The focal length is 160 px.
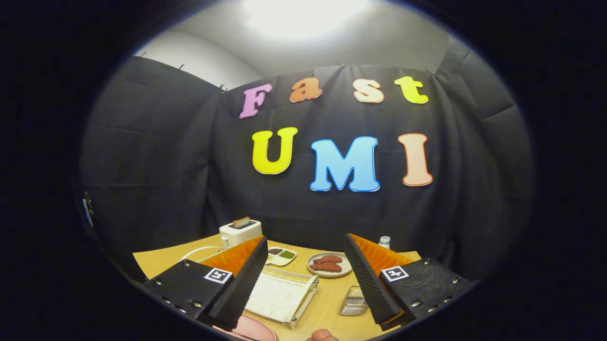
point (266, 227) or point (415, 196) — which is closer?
point (415, 196)

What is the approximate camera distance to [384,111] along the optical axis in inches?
27.38

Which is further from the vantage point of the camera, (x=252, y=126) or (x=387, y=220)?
(x=252, y=126)

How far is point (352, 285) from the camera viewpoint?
397 millimetres

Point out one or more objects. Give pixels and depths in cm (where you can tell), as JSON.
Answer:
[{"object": "bench", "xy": [327, 303]}, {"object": "pale dish", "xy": [330, 273], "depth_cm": 48.6}, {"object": "white dish rack", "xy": [280, 296]}, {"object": "white toaster", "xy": [240, 233], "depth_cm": 59.3}, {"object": "pink plate", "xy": [253, 329]}, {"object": "basket", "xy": [354, 301]}]

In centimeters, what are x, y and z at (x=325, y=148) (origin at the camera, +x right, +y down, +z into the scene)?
(8.4, -17.1, 79.3)

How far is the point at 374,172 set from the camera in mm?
703

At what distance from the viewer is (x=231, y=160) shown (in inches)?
39.33

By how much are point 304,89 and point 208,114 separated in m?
0.821

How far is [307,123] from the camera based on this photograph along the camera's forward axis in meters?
0.839

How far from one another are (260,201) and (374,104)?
0.926 metres

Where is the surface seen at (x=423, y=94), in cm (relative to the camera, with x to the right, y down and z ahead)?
(69.3, -57.3, 60.6)

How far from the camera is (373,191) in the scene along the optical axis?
699 mm

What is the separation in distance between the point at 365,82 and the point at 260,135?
775 millimetres

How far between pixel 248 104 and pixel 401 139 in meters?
1.069

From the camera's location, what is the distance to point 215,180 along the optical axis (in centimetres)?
102.6

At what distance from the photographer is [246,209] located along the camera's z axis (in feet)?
3.039

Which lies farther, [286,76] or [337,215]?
[286,76]
